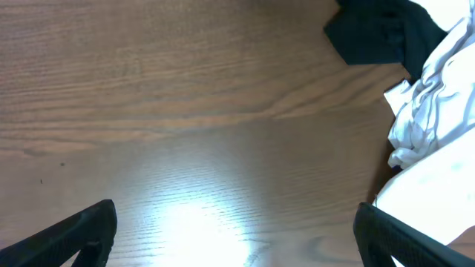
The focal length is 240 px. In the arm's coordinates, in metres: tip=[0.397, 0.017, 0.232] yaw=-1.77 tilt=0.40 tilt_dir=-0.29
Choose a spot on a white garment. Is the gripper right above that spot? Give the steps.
White garment: at (433, 104)
Where the gripper would land: (230, 151)
Gap right in the picture ~ 0.252 m
Gap up in the picture ~ 0.062 m
Picture right, in the arm's axes = (cos(yaw), sin(yaw)) = (cos(-1.77), sin(-1.77)) = (-0.198, -0.980)
Picture up, in the arm's axes = (-sin(yaw), cos(yaw)) = (0.980, -0.198)
Move = gap right * picture right + gap up * picture up = 0.252 * (-0.198, -0.980) + 0.062 * (0.980, -0.198) = (0.011, -0.259) m
New position = tip + move = (0.397, 0.017) + (0.011, -0.259) = (0.408, -0.242) m
Distance to move = sqrt(0.011**2 + (-0.259)**2) = 0.259 m
Lined up (within 0.02 m)? 0.259 >= 0.02, so no
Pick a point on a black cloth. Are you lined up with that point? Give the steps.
Black cloth: at (381, 32)
Where the gripper would land: (230, 151)
Gap right in the picture ~ 0.199 m
Gap up in the picture ~ 0.158 m
Picture right, in the arm's axes = (cos(yaw), sin(yaw)) = (cos(-1.77), sin(-1.77)) = (-0.198, -0.980)
Picture up, in the arm's axes = (-sin(yaw), cos(yaw)) = (0.980, -0.198)
Move = gap right * picture right + gap up * picture up = 0.199 * (-0.198, -0.980) + 0.158 * (0.980, -0.198) = (0.115, -0.226) m
New position = tip + move = (0.397, 0.017) + (0.115, -0.226) = (0.512, -0.209) m
Distance to move = sqrt(0.115**2 + (-0.226)**2) = 0.254 m
Lined up (within 0.02 m)? 0.254 >= 0.02, so no
